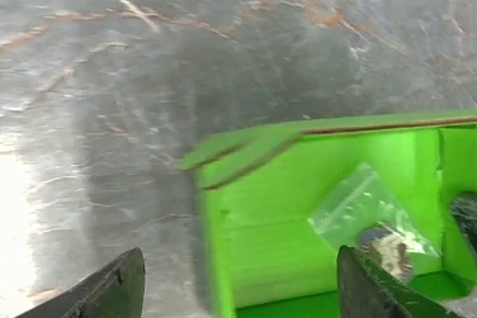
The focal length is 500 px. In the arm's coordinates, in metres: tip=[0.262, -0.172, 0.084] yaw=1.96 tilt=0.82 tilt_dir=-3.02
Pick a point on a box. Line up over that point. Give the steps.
Box: pixel (256, 214)
Where the gripper would land: (197, 229)
Gap right in the image ≈ 0.028 m
Gap up in the image ≈ 0.005 m
Image right, in the arm's axes = (cos(yaw), sin(yaw)) = (cos(1.96), sin(1.96)) = (-0.379, 0.925)
Image up, in the arm's axes = (-sin(yaw), cos(yaw)) = (-0.925, -0.379)
Move = gap right × image right + gap up × image up = 0.028 × (-0.379, 0.925) + 0.005 × (-0.925, -0.379) = (-0.015, 0.024) m
Goal = tip + move = (0.262, -0.172) + (-0.015, 0.024) = (0.247, -0.148) m
Length of the move = √((-0.015)² + 0.024²) = 0.028 m
Lined up before the move (within 0.02 m)? 0.028 ≥ 0.02, so no
